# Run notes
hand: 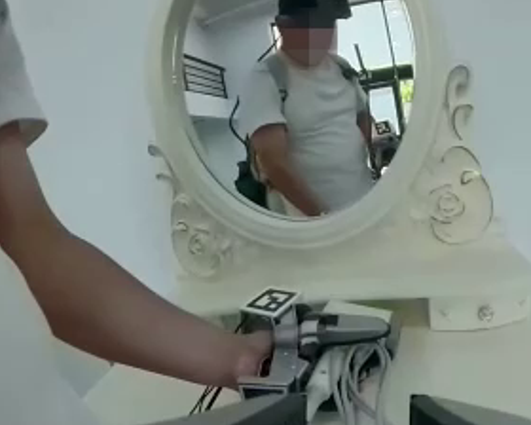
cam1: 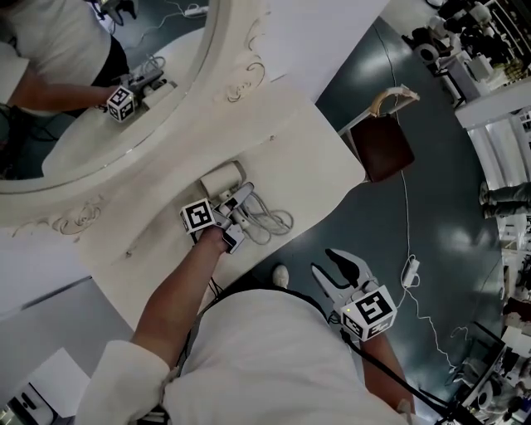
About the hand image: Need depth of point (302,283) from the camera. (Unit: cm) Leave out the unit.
55.1
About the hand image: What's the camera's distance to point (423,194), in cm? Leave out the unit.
45.2
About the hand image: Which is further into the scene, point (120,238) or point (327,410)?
point (120,238)
